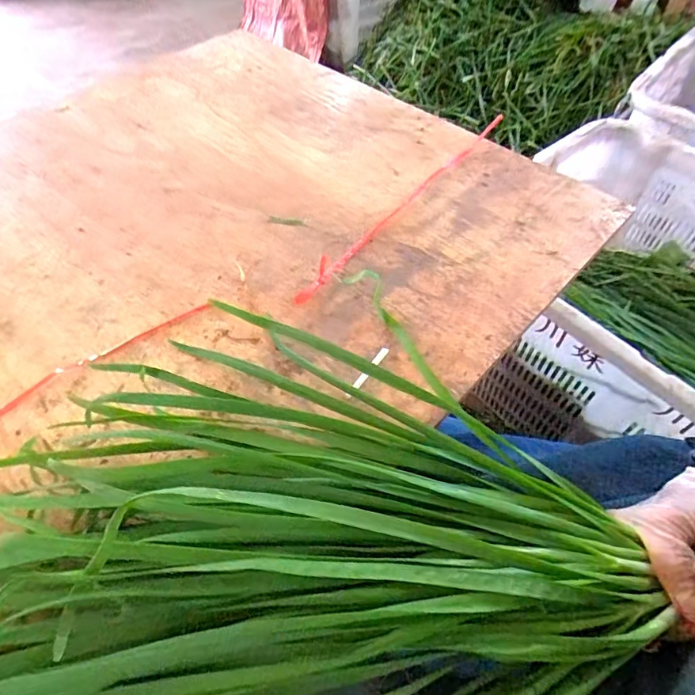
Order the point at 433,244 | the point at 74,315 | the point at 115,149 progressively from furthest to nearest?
the point at 115,149 → the point at 433,244 → the point at 74,315

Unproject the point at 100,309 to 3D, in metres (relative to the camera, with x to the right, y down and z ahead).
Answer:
(-0.199, -0.030, 0.378)

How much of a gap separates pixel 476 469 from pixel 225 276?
0.836ft

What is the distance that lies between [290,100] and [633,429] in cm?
60.4

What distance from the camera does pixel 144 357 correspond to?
13.85 inches

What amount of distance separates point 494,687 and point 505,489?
0.109 meters

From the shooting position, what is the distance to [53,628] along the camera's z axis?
0.221 metres

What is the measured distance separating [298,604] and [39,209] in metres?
0.435

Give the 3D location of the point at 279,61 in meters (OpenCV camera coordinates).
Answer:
(-0.092, -0.389, 0.638)

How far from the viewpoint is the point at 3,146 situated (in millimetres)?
516

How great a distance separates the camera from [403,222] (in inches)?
17.46

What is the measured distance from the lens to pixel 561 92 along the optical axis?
1262 millimetres

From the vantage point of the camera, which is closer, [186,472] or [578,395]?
[186,472]

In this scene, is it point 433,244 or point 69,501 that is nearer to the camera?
point 69,501

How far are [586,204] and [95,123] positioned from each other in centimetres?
54.8

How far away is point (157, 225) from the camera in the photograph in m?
0.439

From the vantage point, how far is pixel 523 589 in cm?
24.6

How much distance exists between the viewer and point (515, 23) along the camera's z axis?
1.545 m

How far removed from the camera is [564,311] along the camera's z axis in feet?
1.850

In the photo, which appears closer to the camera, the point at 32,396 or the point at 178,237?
the point at 32,396

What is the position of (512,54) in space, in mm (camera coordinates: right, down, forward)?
(505, -898, 1437)

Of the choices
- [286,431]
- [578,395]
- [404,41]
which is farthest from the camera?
[404,41]

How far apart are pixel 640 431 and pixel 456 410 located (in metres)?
0.419
